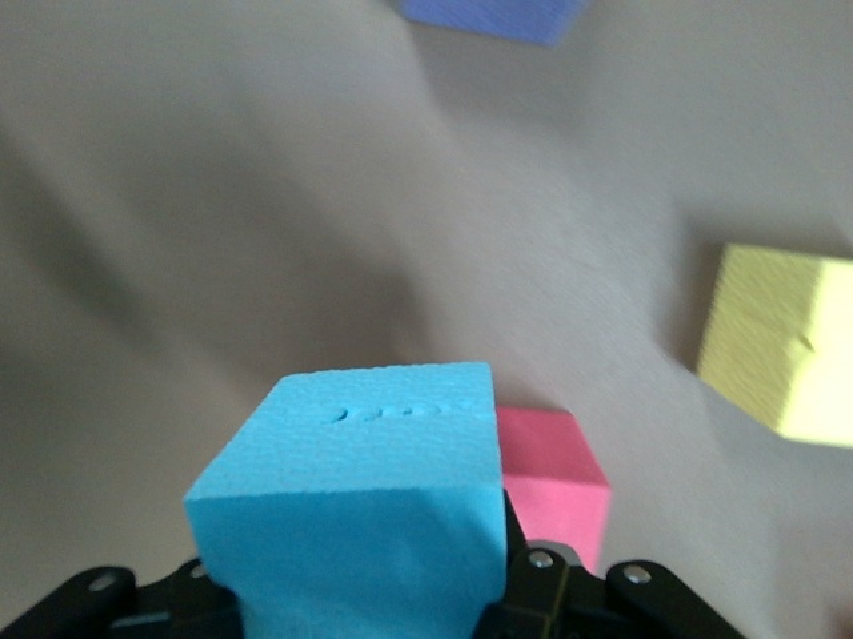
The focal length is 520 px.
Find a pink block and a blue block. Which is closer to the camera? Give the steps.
Pink block: at (555, 482), depth ~ 17.3 cm
Blue block: at (348, 513), depth ~ 9.1 cm
Comparison: 9.1 < 17.3
Closer: blue block
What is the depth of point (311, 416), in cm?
11.8
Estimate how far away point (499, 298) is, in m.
0.219
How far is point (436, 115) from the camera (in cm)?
20.4
